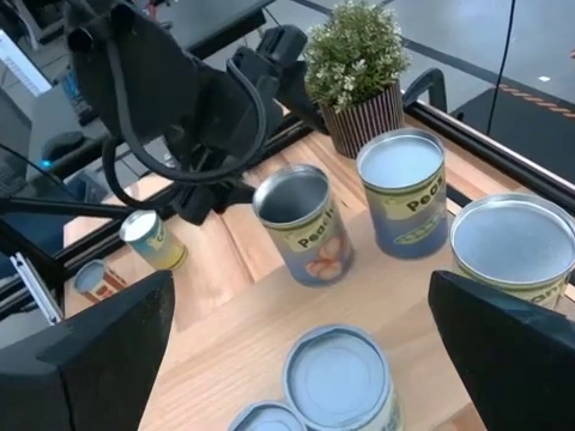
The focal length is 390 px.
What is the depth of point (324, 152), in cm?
72.8
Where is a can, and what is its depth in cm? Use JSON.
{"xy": [303, 234], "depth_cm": 32.5}
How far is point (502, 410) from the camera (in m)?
0.079
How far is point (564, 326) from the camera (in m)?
0.071
